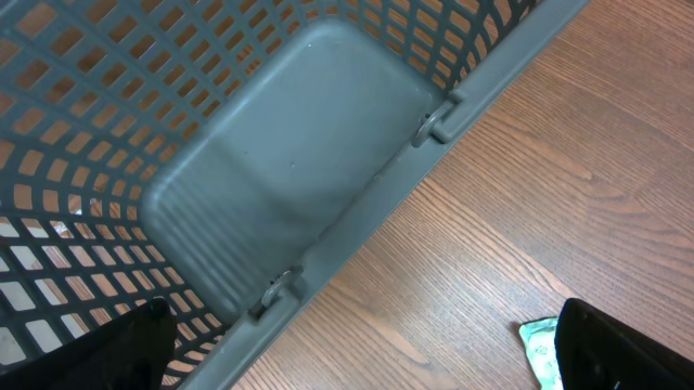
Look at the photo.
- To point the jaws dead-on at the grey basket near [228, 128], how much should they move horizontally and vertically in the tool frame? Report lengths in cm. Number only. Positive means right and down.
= (-15.5, 4.7)
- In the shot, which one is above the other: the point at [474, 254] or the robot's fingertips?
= the point at [474, 254]
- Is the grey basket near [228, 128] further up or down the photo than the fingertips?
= up
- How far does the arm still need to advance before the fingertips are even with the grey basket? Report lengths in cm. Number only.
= 37.1
